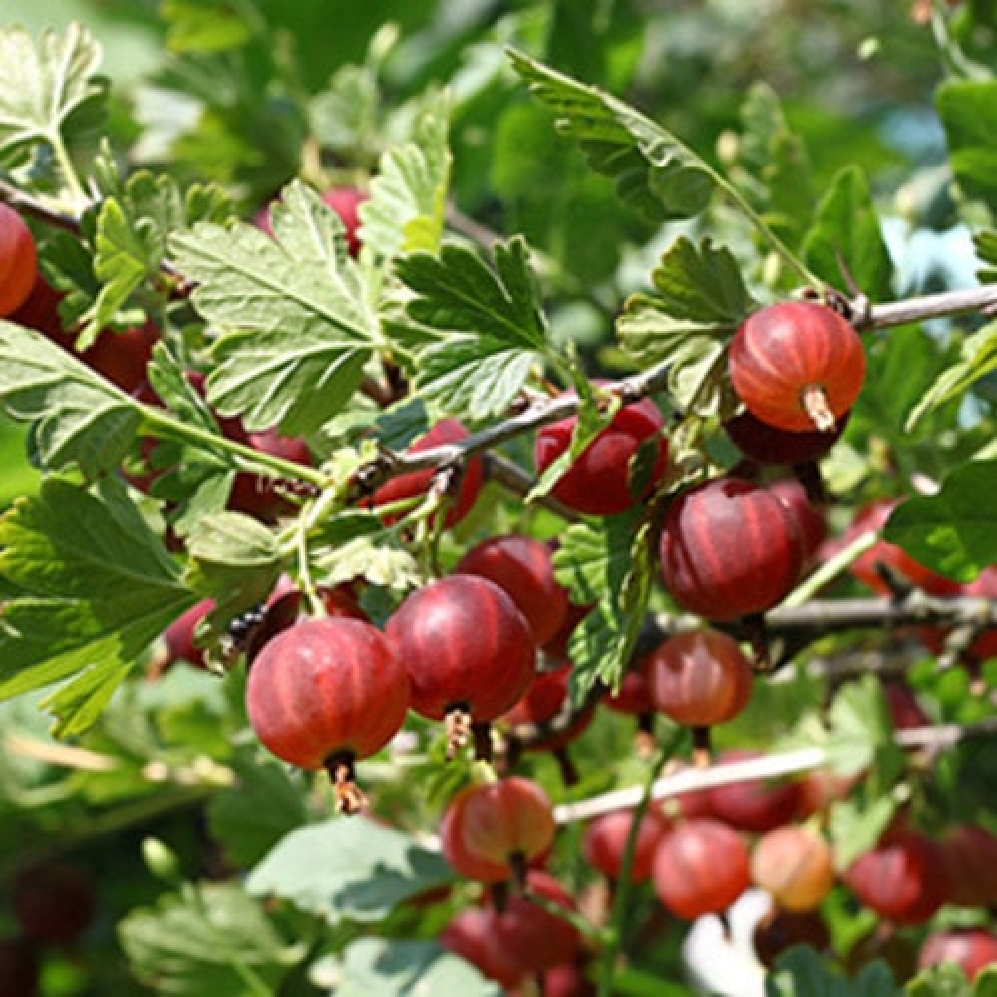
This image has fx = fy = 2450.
true length of the green stem at pixel column 230, row 447:
2.6 cm.
the red gooseberry at pixel column 328, row 696 grasp width:
1.9 cm.
